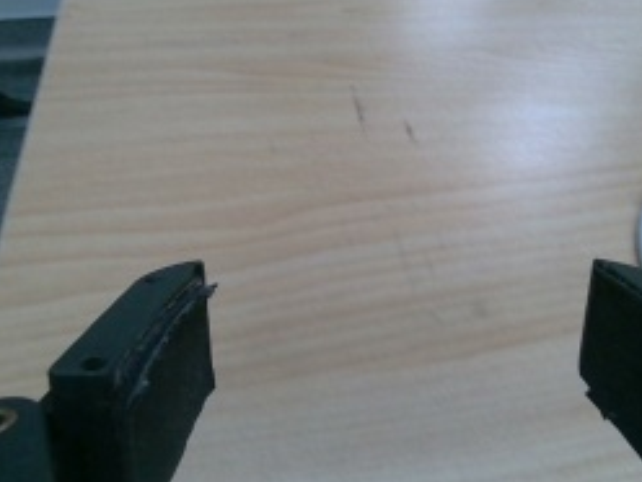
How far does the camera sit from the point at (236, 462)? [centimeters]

16.1

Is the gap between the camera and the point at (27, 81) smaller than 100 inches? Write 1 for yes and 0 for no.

1

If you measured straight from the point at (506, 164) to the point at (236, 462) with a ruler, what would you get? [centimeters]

16.9

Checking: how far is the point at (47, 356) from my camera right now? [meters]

0.183

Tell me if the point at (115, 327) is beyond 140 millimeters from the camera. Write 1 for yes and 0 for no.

0

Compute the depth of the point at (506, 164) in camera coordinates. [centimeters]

24.8

